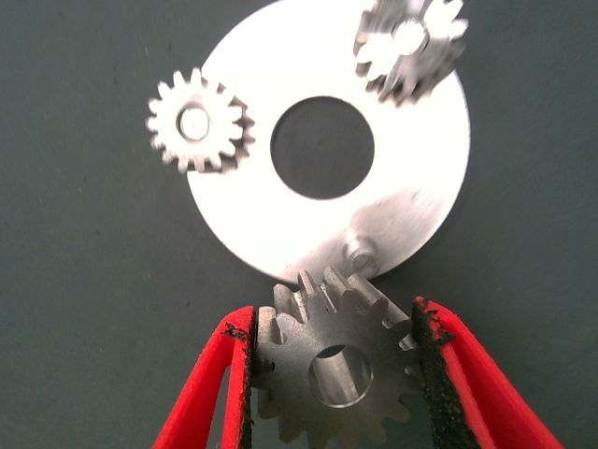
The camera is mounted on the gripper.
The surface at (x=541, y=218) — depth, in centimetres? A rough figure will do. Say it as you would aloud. Eighteen centimetres
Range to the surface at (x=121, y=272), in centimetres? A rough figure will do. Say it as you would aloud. Nineteen centimetres
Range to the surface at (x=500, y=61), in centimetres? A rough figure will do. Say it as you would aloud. Seventeen centimetres
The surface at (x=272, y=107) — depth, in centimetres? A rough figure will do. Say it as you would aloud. Seventeen centimetres
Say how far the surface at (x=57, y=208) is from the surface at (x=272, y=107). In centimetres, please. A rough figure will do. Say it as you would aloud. Twelve centimetres
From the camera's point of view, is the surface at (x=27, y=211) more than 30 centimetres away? No
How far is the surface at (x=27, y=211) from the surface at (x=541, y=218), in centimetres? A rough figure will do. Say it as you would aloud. Twenty-six centimetres
